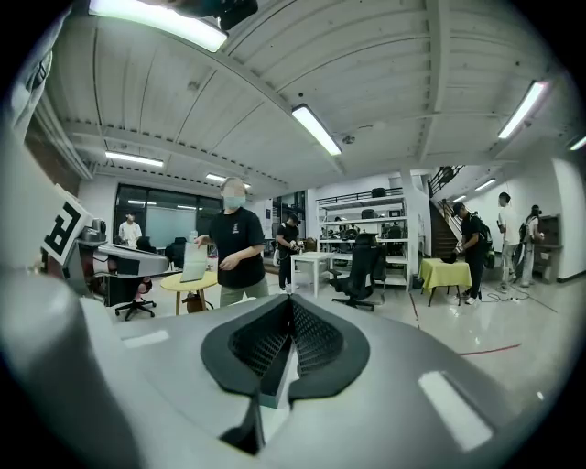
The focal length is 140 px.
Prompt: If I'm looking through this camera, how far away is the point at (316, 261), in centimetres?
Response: roughly 231.2 cm

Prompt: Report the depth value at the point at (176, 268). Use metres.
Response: roughly 3.225 m

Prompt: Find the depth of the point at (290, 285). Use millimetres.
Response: roughly 2886 mm

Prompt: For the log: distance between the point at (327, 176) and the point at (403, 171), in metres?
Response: roughly 2.006 m

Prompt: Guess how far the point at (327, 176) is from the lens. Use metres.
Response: roughly 3.811 m

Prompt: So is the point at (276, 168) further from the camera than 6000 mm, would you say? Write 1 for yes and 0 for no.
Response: 0

